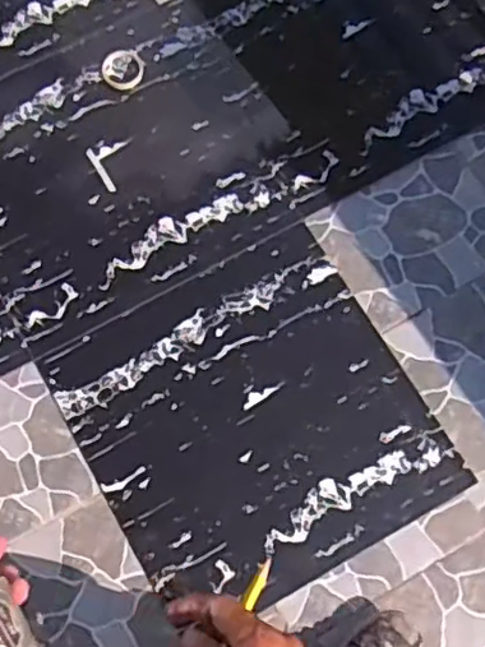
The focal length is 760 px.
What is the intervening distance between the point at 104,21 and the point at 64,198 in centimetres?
42.7

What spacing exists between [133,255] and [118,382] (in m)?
0.256

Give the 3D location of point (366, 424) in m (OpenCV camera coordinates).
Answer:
(0.223, 0.183, 1.392)

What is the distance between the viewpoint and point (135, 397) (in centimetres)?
139.4

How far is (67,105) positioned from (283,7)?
0.513 metres

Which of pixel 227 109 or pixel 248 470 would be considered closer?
pixel 248 470

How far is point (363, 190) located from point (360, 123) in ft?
0.482

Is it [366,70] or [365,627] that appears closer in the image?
[365,627]

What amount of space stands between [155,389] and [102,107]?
24.26 inches

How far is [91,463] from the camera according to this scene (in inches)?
53.17

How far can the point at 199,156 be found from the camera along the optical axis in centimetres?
155.5

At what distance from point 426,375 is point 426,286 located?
186mm

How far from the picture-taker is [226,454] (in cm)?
136.6

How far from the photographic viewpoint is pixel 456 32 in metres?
1.705

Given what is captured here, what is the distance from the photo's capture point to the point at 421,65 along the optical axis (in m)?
1.669

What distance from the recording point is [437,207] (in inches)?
62.17

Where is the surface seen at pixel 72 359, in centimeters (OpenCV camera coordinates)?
(-32.1, 6.7, 140.5)

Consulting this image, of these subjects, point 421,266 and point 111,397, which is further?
point 421,266

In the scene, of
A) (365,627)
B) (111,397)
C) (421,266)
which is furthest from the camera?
(421,266)

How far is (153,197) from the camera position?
4.999 ft

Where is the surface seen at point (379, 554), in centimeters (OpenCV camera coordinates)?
(23.8, 40.4, 133.3)

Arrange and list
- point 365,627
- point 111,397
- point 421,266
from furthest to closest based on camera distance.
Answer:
1. point 421,266
2. point 111,397
3. point 365,627

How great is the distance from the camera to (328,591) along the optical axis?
4.287 feet
